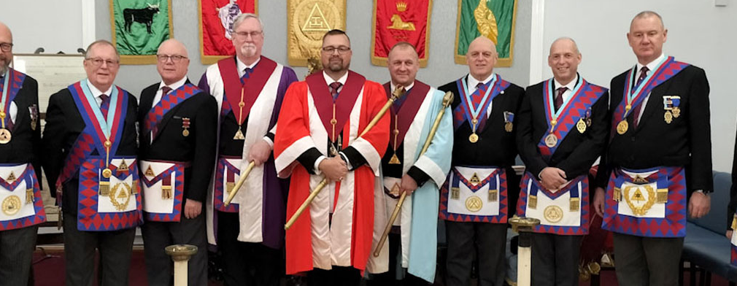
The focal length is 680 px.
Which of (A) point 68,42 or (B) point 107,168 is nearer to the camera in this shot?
(B) point 107,168

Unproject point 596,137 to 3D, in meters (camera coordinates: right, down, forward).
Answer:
(1.11, -0.03, 3.40)

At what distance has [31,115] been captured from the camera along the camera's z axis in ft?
10.1

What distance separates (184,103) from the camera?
338cm

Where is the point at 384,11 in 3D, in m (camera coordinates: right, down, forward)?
(0.13, -1.06, 5.52)

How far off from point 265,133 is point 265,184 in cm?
26

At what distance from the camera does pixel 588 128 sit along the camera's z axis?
3.43 m

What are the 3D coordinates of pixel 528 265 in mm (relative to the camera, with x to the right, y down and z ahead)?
(496, 383, 2155)

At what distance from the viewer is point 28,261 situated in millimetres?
3142

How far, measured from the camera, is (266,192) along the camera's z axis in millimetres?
3500

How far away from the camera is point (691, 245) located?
165 inches

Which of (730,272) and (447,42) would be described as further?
(447,42)

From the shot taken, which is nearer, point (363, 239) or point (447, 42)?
point (363, 239)

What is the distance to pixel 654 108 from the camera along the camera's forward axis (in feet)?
10.6

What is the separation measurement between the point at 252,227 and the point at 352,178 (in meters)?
0.62

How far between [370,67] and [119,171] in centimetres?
281

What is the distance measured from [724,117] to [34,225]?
531 cm

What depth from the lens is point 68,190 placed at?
321 centimetres

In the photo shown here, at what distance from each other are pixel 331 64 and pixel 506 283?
1872mm

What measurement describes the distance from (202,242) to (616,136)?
2.15 metres

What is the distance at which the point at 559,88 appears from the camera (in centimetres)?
353
